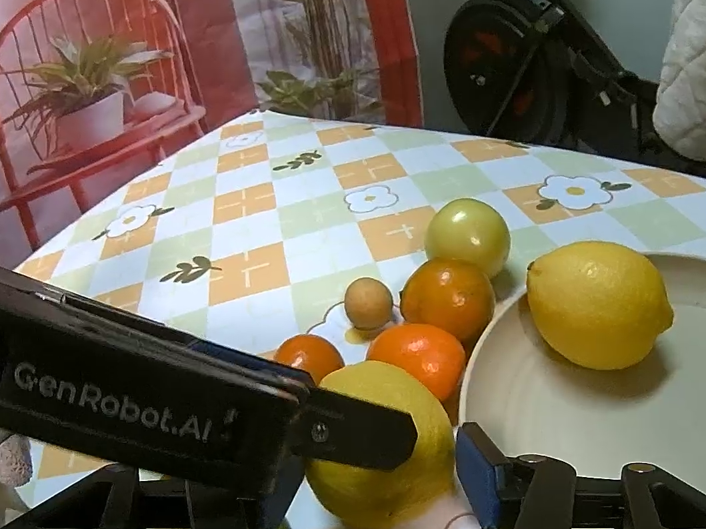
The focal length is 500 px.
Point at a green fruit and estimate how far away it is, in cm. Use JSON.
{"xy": [470, 232], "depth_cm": 25.1}
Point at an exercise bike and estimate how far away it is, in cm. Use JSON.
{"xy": [529, 72], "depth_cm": 104.7}
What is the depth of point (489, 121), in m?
1.258
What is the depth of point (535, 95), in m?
1.077
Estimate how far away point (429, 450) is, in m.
0.154
